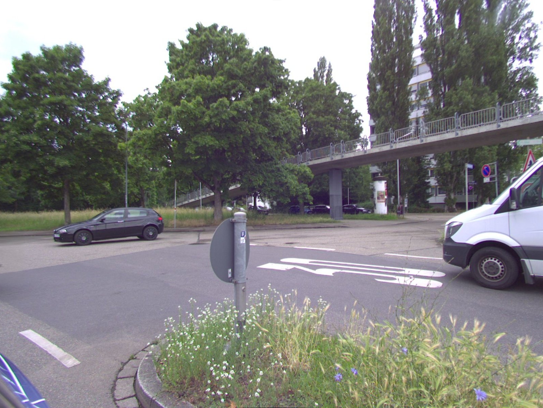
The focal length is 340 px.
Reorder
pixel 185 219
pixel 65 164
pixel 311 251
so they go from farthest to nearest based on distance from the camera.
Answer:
pixel 185 219, pixel 65 164, pixel 311 251

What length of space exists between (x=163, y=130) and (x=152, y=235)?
696 cm

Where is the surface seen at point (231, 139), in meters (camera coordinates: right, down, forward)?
(-2.36, -3.66, 20.01)

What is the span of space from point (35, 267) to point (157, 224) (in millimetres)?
6458

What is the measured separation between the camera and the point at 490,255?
18.6 ft

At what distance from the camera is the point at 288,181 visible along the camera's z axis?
24576 millimetres

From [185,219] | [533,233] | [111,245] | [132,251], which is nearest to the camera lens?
[533,233]

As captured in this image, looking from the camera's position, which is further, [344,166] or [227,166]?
[344,166]

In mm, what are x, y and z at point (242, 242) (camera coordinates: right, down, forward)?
(-1131, 1472, 13239)

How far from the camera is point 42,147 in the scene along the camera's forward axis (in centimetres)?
2074

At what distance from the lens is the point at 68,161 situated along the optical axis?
71.6 ft

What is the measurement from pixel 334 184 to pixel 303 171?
398 cm

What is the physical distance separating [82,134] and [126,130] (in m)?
2.79

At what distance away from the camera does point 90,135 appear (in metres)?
21.3

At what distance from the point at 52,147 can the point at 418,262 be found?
2373 centimetres

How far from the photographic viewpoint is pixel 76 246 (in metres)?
13.7

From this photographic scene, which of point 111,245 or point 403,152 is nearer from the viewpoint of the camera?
point 111,245

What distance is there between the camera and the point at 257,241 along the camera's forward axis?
13758 millimetres

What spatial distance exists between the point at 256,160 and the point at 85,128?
462 inches

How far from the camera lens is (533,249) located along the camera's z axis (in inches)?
204

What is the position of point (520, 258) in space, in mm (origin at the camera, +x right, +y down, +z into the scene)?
(3980, 839, 5319)

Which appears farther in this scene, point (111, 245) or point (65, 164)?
point (65, 164)

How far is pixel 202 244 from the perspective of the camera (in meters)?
12.6
